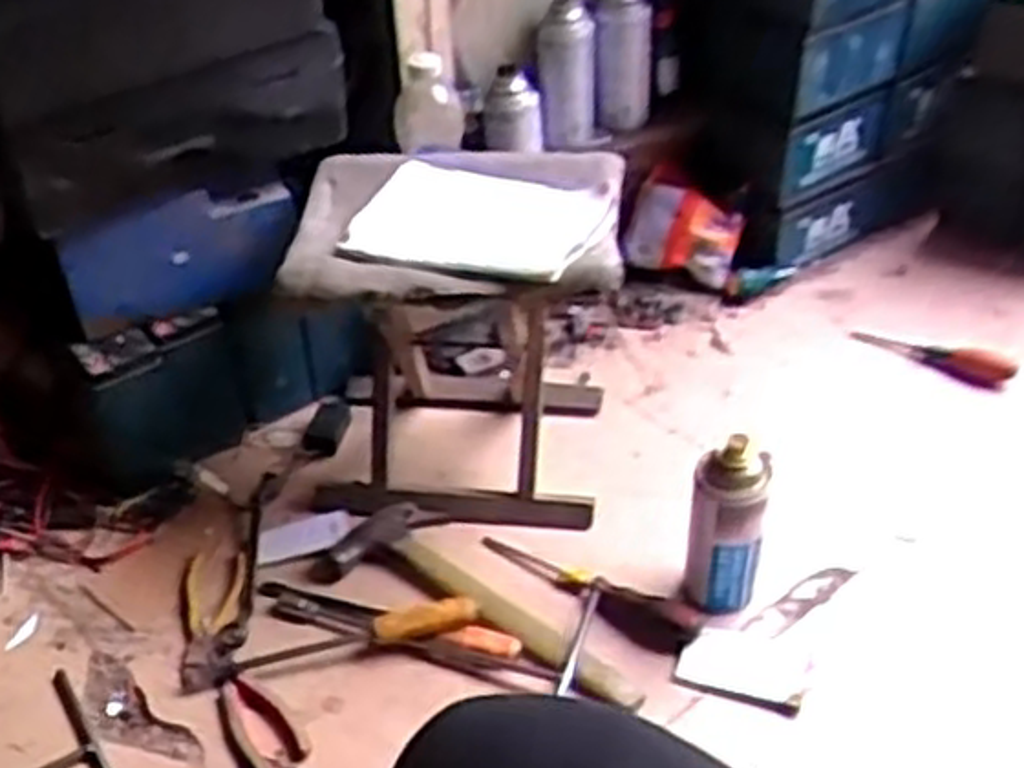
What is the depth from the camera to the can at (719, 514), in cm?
109.9
